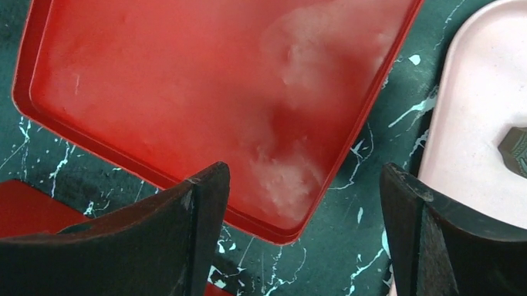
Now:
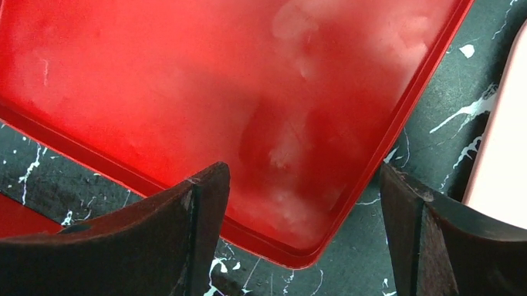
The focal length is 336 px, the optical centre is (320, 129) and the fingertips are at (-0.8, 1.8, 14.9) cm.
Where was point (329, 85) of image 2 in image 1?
[305, 89]
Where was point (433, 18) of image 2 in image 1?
[385, 34]
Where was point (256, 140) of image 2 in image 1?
[248, 137]
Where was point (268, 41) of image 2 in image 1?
[256, 55]
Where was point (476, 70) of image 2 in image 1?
[422, 75]
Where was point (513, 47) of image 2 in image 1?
[448, 55]
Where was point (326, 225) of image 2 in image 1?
[307, 207]
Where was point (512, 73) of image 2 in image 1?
[449, 76]
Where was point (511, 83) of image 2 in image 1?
[448, 84]
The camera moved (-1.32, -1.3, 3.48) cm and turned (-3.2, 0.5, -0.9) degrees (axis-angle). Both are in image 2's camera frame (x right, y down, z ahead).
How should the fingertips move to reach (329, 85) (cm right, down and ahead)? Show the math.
In image 1: (305, 89)
Lens distortion: small
Corrected for the turn = (305, 89) rotated by (3.2, -0.5, 0.9) degrees = (303, 70)
Parallax in x = 303 − 329 = -26 px
Pixels from centre = 303 − 320 = -17 px
Depth = (focal length × move right − pixels from centre × move ahead) ÷ parallax = (336 × (-1.32) − (-17) × 3.48) ÷ (-26) = (-443.52 − (-59.16)) ÷ (-26) = -384.36 ÷ (-26) = 14.8 cm
Right of the camera = (x − centre x) × depth ÷ focal length = (329 − 320) × 14.8 ÷ 336 = 0.4 cm
Down from the camera = (y − centre y) × depth ÷ focal length = (85 − 129) × 14.8 ÷ 336 = -1.9 cm
Offset = (right, down, depth) − fingertips = (0.4, -1.9, 14.8) − (-0.8, 1.8, 14.9) = (1.2, -3.7, -0.1) cm
Between the fingers? no
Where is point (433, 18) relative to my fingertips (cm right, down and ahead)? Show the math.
In image 1: (385, 34)
Lens distortion: small
Corrected for the turn = (385, 34) rotated by (3.2, -0.5, 0.9) degrees = (385, 15)
Parallax in x = 385 − 433 = -48 px
Pixels from centre = 385 − 320 = 65 px
Depth = (focal length × move right − pixels from centre × move ahead) ÷ parallax = (336 × (-1.32) − 65 × 3.48) ÷ (-48) = (-443.52 − 226.2) ÷ (-48) = -669.72 ÷ (-48) = 14.0 cm
Right of the camera = (x − centre x) × depth ÷ focal length = (433 − 320) × 14.0 ÷ 336 = 4.7 cm
Down from the camera = (y − centre y) × depth ÷ focal length = (18 − 129) × 14.0 ÷ 336 = -4.6 cm
Offset = (right, down, depth) − fingertips = (4.7, -4.6, 14.0) − (-0.8, 1.8, 14.9) = (5.5, -6.4, -0.9) cm
Between the fingers? no
